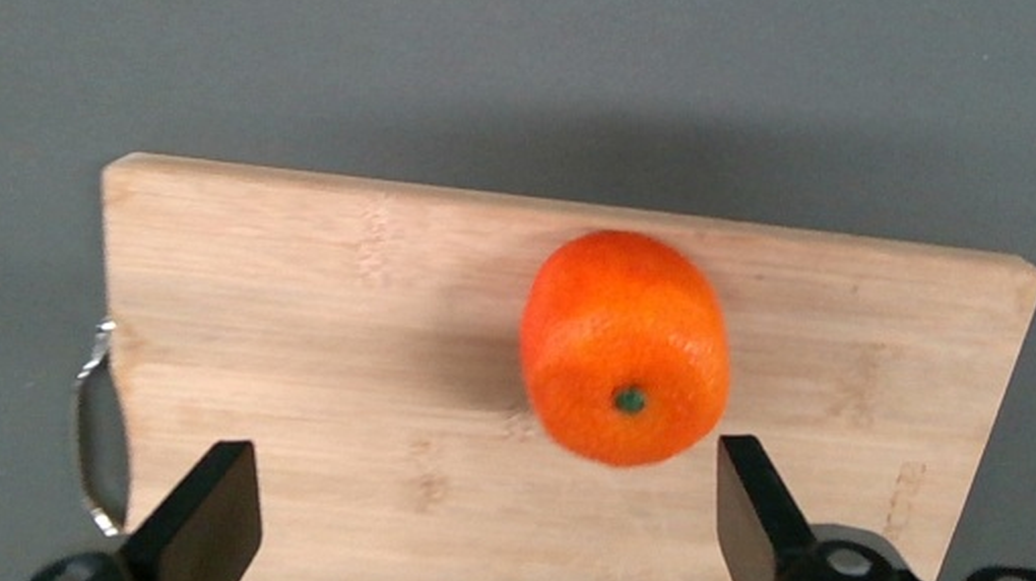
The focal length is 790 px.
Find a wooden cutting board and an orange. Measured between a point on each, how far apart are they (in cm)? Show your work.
Wooden cutting board: pixel (334, 368), depth ≈ 28.7 cm
Orange: pixel (624, 346), depth ≈ 22.3 cm
Offset across the image ≈ 10.1 cm
Depth offset = 28.7 - 22.3 = 6.4 cm
Straight-line distance = √(offset across the image² + depth offset²) = √(10.1² + 6.4²) = 12.0 cm
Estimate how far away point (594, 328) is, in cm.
22.5
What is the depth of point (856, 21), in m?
0.266
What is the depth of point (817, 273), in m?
0.278
